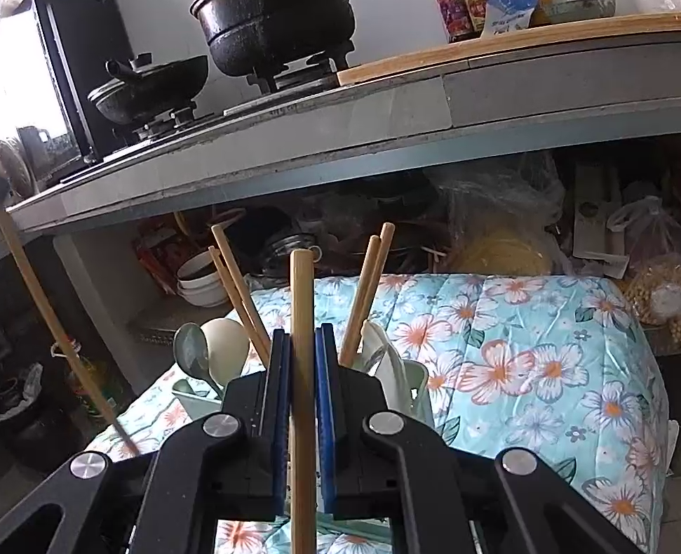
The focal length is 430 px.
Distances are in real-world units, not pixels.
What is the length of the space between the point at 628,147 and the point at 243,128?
752 millimetres

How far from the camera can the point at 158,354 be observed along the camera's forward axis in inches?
45.13

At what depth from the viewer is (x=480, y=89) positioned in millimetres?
390

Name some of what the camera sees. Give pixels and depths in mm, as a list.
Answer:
- flowered cloth [515,356]: 391 mm
- green holder [414,383]: 237 mm
- kitchen counter [583,80]: 343 mm

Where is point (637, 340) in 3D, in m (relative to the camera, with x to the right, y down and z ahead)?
(0.320, 0.075, 0.381)

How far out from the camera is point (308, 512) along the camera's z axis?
4.19 inches

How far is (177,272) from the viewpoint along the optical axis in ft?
3.356

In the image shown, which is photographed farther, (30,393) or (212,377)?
(30,393)

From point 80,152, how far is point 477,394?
3.930 ft

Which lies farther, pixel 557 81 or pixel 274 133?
pixel 274 133

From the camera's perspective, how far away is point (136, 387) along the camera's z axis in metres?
1.189

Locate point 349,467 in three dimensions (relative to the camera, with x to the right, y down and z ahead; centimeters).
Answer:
(0.2, 3.5, 7.5)

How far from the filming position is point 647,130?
0.370 meters

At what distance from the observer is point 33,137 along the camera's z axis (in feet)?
4.129

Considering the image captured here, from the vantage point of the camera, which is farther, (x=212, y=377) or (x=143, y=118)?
(x=143, y=118)

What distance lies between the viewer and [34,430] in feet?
3.316

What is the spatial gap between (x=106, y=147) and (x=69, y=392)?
79.4cm

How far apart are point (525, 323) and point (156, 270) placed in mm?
986
